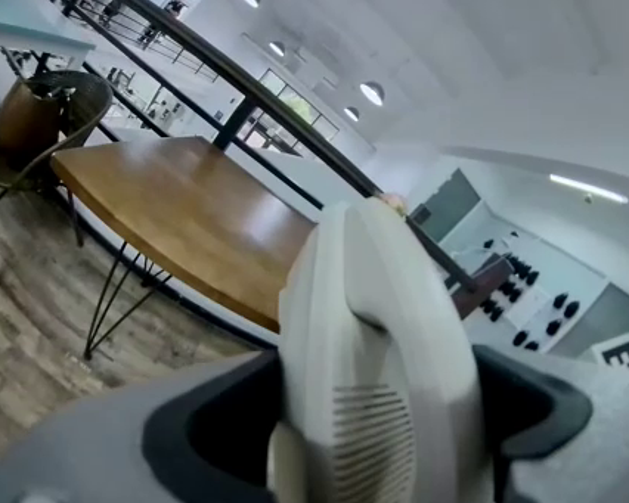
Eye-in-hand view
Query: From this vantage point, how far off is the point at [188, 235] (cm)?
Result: 49cm
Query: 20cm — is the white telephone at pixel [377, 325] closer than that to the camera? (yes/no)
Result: Yes
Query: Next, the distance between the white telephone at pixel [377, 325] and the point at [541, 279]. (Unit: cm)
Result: 464cm
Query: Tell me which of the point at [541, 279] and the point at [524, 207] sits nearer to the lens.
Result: The point at [541, 279]
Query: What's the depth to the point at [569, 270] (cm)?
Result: 221cm
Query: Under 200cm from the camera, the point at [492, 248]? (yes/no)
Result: No
